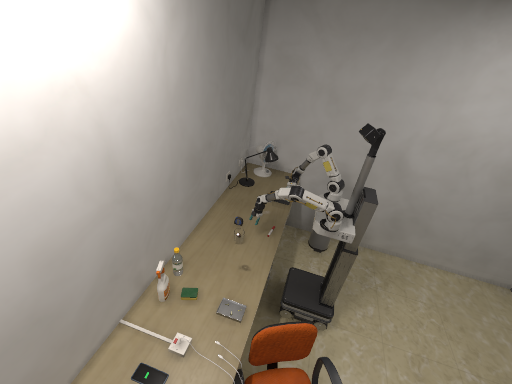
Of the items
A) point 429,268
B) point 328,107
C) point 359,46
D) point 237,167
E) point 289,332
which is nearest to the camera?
point 289,332

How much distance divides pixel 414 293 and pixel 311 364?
1458 millimetres

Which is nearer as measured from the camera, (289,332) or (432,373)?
(289,332)

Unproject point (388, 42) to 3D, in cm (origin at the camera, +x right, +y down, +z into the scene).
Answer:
(110.7, -124.9, 211.5)

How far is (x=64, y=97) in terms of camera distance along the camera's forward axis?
2.494 ft

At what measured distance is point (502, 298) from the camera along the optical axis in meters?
2.781

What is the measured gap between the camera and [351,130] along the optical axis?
2.549 metres

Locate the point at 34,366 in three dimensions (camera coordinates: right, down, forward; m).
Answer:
(-0.792, 0.624, 0.905)

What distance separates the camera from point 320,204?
1543 millimetres

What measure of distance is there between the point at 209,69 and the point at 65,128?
39.97 inches

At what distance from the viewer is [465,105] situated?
85.63 inches

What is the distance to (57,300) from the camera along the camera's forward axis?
36.49 inches

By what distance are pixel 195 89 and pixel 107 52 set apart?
0.646m

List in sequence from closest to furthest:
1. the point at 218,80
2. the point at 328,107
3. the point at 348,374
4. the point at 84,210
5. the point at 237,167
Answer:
the point at 84,210 < the point at 218,80 < the point at 348,374 < the point at 328,107 < the point at 237,167

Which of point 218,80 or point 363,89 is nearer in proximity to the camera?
point 218,80

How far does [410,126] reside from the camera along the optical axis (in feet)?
7.799

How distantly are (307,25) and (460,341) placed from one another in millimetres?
3156

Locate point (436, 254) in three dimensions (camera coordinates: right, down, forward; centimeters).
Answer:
(210.9, 73.0, 295.8)

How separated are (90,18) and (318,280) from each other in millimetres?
2374

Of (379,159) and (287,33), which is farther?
(379,159)

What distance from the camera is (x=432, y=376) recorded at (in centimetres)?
202.9

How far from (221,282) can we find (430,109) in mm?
2307

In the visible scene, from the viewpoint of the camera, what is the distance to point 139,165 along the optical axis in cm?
117.2
